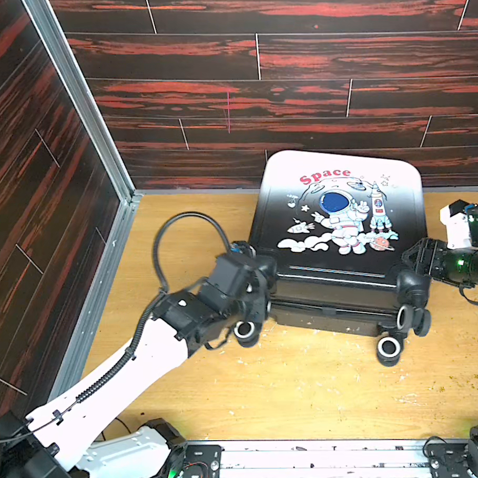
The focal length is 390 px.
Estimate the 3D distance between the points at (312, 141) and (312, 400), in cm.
67.5
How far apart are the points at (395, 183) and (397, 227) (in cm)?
14.1
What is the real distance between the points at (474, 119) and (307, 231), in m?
0.593
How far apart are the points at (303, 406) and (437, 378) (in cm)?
30.7
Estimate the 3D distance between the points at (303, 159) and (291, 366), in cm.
50.2
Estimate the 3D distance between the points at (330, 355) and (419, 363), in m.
0.203
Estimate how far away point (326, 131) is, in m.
1.069
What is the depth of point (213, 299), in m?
0.585
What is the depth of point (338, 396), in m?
0.841
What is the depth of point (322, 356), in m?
0.898
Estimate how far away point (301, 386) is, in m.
0.850
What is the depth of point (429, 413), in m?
0.817
